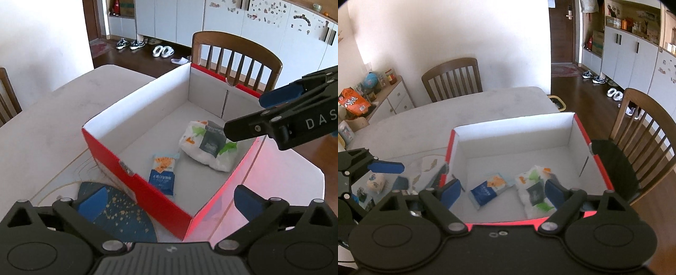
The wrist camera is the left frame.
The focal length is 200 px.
> Can you tell if the pale table at (28,133) is closer to the camera than the point at (335,193)?
yes
> What's the camera's distance to the white wrapped pack at (209,145)?
approximately 0.367 m
> Looking at this photo, would you say the point at (252,185) is nearer to the camera than the point at (174,71)?
yes
> whats closer to the camera the point at (176,62) or the point at (229,0)
the point at (229,0)
> Which is further off, the point at (68,131) or the point at (174,48)?
the point at (174,48)
> Report the point-to-point distance between the white wrapped pack at (209,145) and the pale table at (28,133).
approximately 0.449 m
